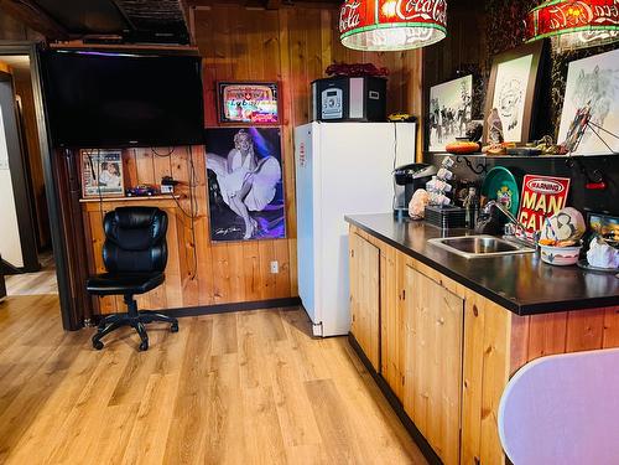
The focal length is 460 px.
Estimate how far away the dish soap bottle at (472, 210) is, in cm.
247.5
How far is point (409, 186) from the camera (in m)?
3.000
